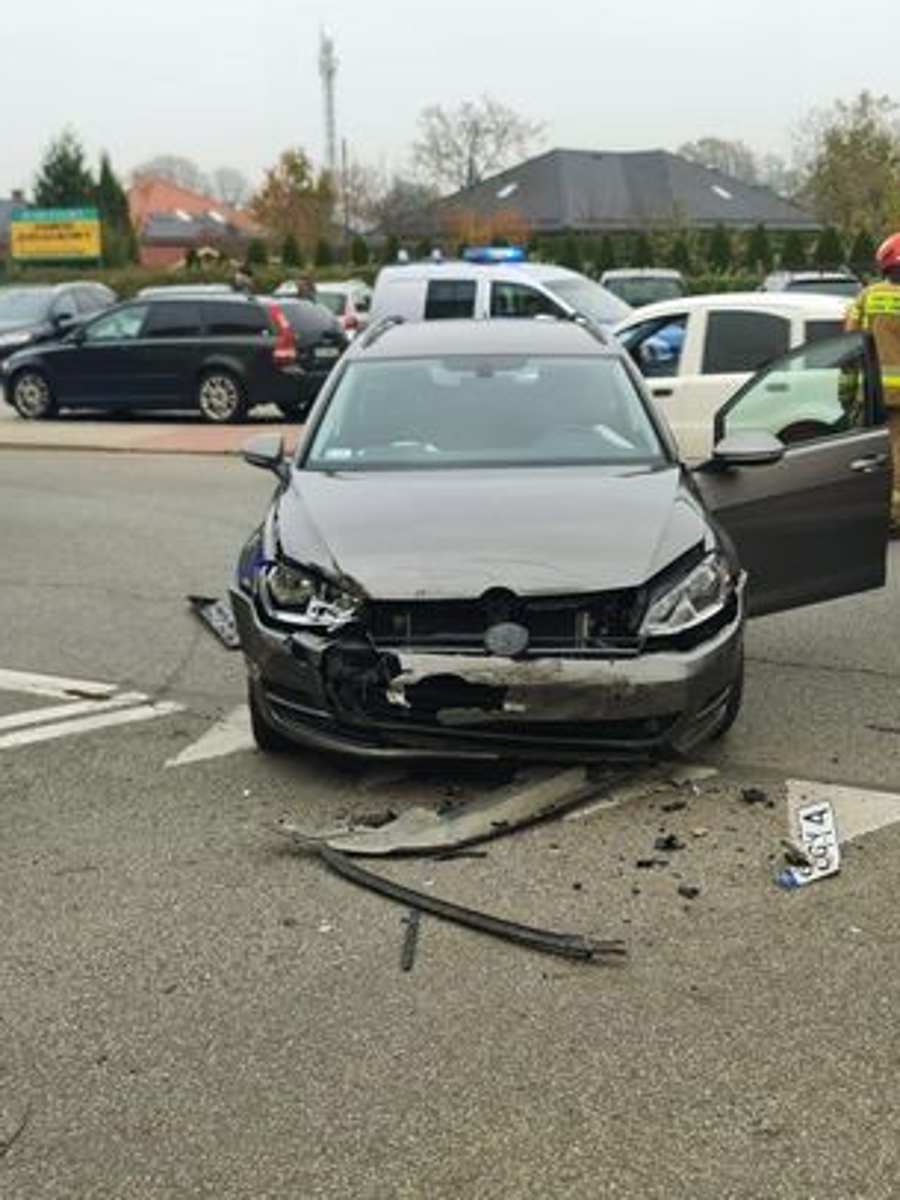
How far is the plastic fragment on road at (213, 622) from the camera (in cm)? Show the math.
Endpoints: (189, 595), (238, 648)
Physical span ≈ 38.6 cm
Apparent span = √((238 − 189)² + (648 − 595)²) = 72 px
Focal length ≈ 1480 px
Depth = focal length × physical span ÷ apparent span = 1480 × 38.6 ÷ 72 = 793.4 cm
